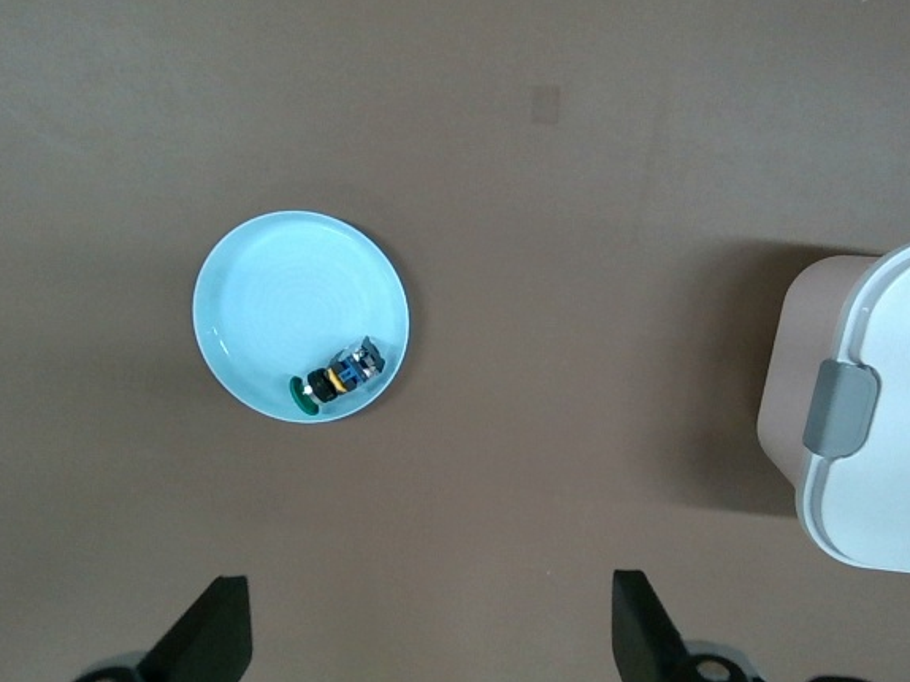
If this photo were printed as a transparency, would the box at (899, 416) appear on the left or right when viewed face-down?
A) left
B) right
A) left

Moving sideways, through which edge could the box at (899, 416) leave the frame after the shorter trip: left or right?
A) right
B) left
A) right

